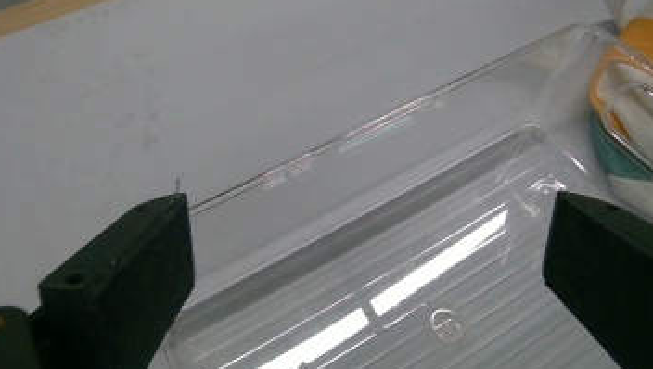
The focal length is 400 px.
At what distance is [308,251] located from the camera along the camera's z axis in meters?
0.223

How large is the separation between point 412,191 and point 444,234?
31mm

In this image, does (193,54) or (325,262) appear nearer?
(325,262)

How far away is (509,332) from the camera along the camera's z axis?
194 mm

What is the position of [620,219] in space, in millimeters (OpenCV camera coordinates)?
(47, 6, 64)

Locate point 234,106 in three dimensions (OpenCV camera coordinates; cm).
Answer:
(-6.5, -5.5, 28.5)

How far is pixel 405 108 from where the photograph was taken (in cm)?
27.4

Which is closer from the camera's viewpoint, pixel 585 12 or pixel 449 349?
pixel 449 349

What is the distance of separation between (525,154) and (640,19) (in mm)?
144

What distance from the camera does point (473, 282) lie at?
208 millimetres

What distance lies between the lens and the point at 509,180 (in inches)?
9.38

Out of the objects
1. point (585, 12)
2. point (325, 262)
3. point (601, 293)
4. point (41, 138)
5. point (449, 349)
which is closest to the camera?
point (601, 293)

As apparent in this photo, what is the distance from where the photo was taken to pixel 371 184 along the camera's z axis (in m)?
0.244

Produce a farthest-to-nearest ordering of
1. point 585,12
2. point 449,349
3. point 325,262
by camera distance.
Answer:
1. point 585,12
2. point 325,262
3. point 449,349

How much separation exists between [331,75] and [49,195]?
20.5cm

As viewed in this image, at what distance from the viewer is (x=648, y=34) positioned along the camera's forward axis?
0.267m

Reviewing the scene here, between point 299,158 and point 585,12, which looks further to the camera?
point 585,12

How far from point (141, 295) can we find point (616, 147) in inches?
10.17

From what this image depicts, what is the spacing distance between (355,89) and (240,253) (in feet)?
0.457

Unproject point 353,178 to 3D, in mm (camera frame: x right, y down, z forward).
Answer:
(16, -3, 247)

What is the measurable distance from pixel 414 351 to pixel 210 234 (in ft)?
0.419

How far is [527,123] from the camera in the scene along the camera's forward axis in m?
0.260

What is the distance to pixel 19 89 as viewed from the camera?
30.8 cm
